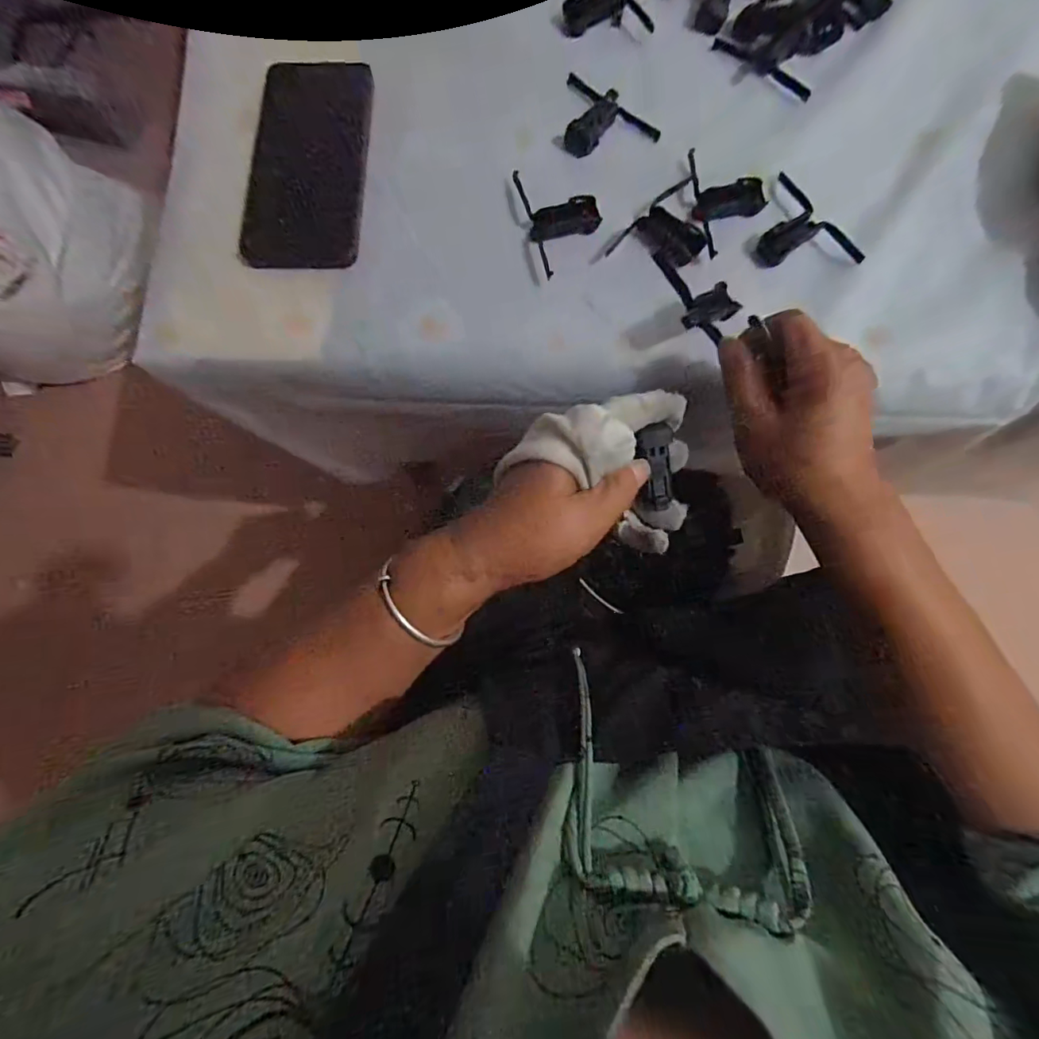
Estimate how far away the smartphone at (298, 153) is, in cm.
35.5
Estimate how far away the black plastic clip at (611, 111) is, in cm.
35.9
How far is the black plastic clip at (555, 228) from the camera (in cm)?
34.2
